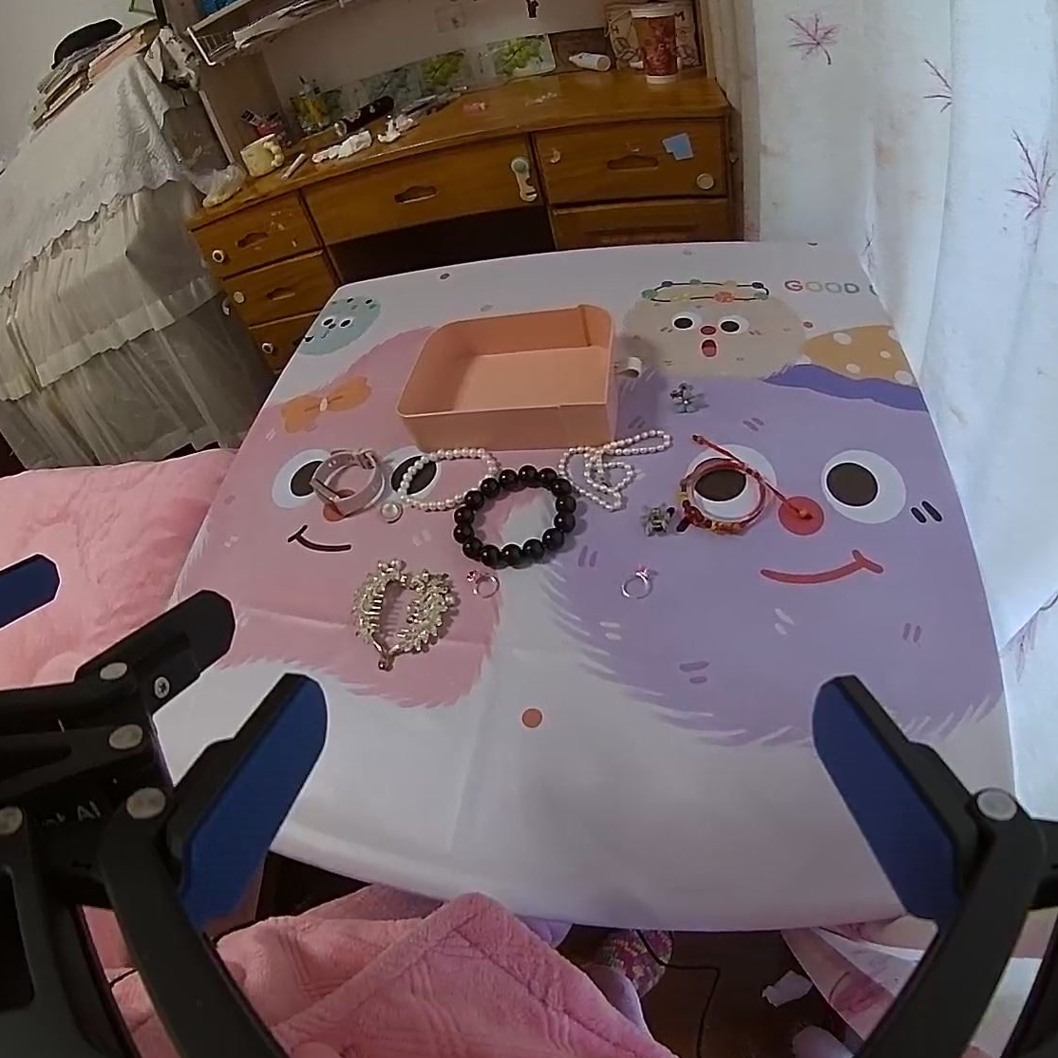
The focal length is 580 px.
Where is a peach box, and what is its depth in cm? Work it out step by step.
Position in the image: (501, 380)
Edges: (404, 388), (612, 374)
Apparent span = sqrt((612 - 404)**2 + (388 - 374)**2) = 208 px
True span ~ 18.3 cm
Depth = focal length * true span / apparent span = 580 * 18.3 / 208 = 51.0 cm
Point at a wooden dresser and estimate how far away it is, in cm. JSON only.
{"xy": [617, 158], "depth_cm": 88.9}
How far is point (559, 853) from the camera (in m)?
0.286
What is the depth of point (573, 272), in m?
0.620
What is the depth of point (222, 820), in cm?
6.6
